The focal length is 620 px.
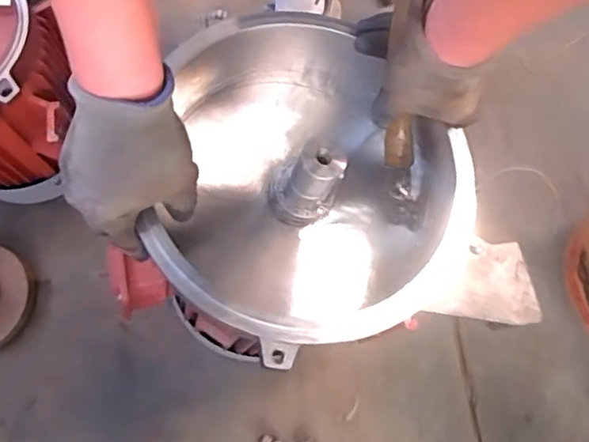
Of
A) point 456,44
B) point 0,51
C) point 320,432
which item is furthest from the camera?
point 320,432

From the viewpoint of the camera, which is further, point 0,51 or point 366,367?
point 366,367

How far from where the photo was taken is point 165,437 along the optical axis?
0.973m

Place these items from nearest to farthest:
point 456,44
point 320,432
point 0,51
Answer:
1. point 456,44
2. point 0,51
3. point 320,432

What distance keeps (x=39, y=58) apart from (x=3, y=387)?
1.787 ft

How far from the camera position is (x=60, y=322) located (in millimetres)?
1033

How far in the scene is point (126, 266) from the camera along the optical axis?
66.6 cm

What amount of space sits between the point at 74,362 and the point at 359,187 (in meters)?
0.639

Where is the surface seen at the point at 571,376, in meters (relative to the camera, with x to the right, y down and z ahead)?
(0.430, 0.237, 1.045)

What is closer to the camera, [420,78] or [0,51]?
[420,78]

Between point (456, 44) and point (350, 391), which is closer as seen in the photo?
point (456, 44)

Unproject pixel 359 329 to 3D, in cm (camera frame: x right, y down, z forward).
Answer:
(4.8, 8.0, 49.4)

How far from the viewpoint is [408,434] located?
102.2cm

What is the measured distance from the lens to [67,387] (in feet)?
3.313

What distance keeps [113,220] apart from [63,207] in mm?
723

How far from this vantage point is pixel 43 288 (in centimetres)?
104.4

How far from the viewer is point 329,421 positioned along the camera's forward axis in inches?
39.94

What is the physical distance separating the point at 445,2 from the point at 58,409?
869mm

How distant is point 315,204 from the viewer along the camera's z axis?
0.600 metres

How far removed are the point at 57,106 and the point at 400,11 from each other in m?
0.480

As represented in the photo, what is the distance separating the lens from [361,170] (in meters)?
0.616

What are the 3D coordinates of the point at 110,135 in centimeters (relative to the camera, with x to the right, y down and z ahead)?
(-12.6, -5.9, 41.2)

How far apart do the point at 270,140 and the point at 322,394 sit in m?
0.443
